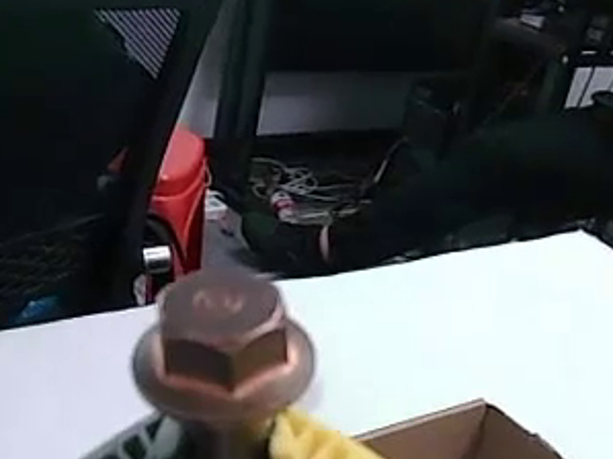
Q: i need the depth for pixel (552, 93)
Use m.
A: Pixel (552, 93) sits about 1.90m away.
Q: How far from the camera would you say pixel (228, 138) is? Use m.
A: It's 2.18m away.
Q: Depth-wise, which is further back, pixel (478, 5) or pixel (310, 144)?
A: The farther one is pixel (310, 144).
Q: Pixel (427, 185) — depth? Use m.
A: 1.86m, roughly.
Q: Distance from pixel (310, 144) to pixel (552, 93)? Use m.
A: It's about 0.71m.
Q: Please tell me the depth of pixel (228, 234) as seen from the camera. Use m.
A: It's roughly 2.03m from the lens.
